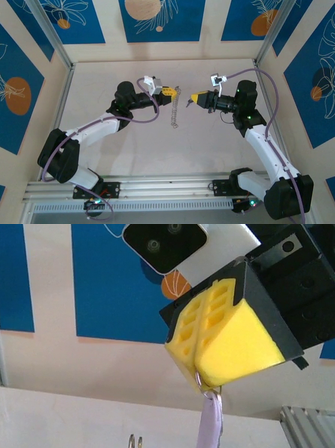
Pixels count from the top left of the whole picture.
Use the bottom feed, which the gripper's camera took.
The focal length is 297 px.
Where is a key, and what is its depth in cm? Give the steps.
Pixel: (210, 430)
Edges: (198, 434), (221, 436)
Span in the image = √((221 − 198)² + (436 − 434)²) = 23 px
Real span ≈ 1.1 cm
Depth = focal length × real span / span in the image = 297 × 1.1 / 23 = 14.2 cm
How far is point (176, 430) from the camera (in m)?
0.591
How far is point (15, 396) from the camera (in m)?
0.702
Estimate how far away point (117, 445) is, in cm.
55.1
